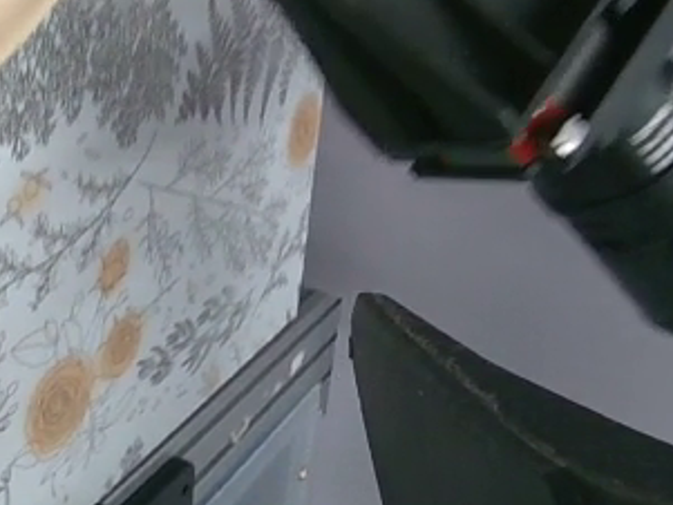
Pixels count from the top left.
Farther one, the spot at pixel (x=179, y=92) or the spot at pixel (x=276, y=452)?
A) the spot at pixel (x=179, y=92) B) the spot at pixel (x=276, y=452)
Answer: B
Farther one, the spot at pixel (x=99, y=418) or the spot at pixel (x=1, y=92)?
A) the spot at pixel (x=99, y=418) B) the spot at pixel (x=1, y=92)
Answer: A
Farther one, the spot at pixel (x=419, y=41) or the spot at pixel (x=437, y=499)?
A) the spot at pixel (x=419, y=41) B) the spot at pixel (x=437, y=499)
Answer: A
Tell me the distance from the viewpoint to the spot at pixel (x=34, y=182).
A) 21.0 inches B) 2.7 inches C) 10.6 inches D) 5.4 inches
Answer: C
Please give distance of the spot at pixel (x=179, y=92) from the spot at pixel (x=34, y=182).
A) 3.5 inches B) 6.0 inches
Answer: A
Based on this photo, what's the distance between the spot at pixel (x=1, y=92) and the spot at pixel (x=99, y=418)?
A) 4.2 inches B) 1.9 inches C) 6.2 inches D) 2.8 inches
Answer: C
